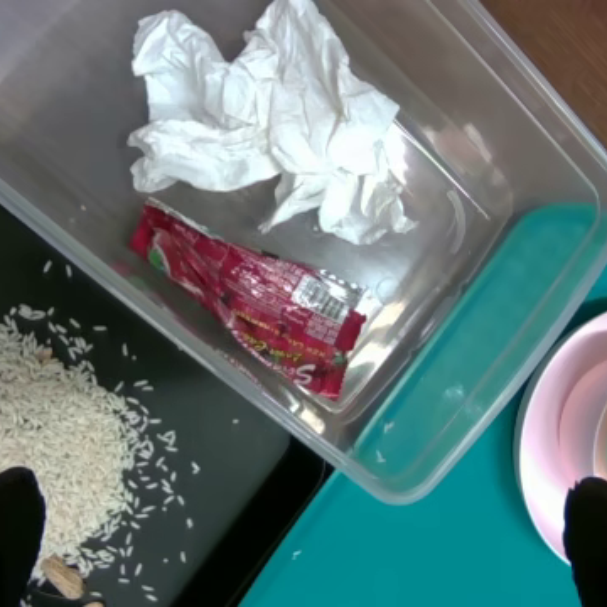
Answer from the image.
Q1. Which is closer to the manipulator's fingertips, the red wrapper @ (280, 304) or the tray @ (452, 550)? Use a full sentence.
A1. When the red wrapper @ (280, 304) and the tray @ (452, 550) are compared by distance to the fingertips, the closer is the red wrapper.

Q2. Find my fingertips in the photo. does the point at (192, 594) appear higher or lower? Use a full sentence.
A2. The point at (192, 594) is lower in the photo.

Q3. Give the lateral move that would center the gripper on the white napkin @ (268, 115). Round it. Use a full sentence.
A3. The left/right gap between the gripper fingers and the white napkin @ (268, 115) measures 2 cm to the left.

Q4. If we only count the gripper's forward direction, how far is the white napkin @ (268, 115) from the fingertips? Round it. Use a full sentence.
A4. Depth-wise, along the approach, the white napkin @ (268, 115) lies in front of the fingers by 20 cm.

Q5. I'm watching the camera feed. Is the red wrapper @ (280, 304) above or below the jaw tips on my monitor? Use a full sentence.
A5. In the image, the red wrapper @ (280, 304) is above the jaw tips.

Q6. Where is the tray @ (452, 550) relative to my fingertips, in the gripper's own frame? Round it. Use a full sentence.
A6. The gripper should go 9 cm to the right, 23 cm down and 18 cm forward.

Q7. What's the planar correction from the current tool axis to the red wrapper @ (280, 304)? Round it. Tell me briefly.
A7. It's 1 cm to the left and 6 cm down.

